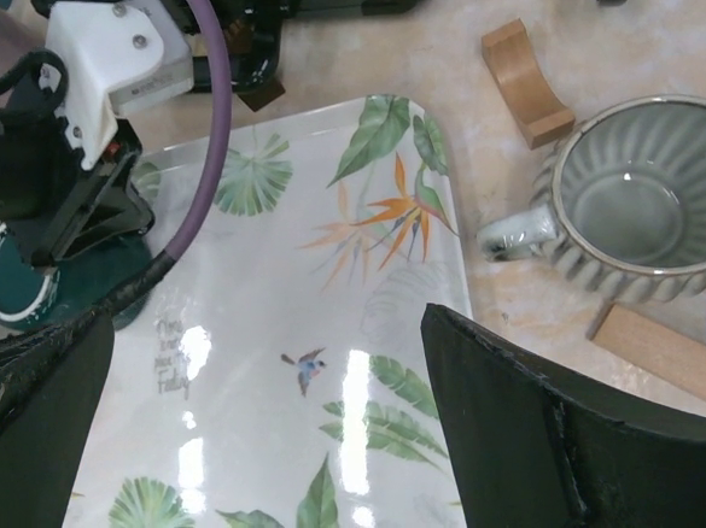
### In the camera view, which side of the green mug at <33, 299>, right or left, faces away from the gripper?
left

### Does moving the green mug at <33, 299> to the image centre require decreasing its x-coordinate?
no

